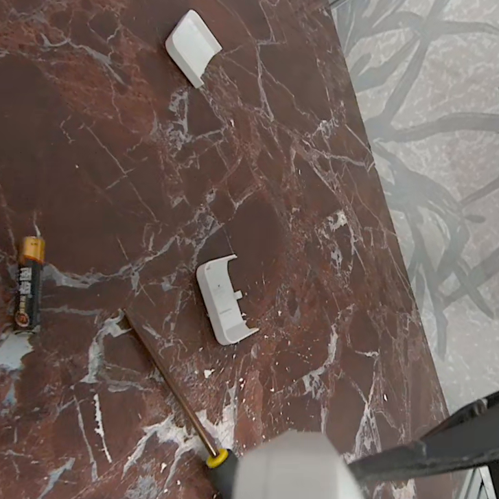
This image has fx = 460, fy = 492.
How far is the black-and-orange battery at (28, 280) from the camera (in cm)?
19.9
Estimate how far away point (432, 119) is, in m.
0.708
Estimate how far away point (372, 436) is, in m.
0.471
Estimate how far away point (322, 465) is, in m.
0.065
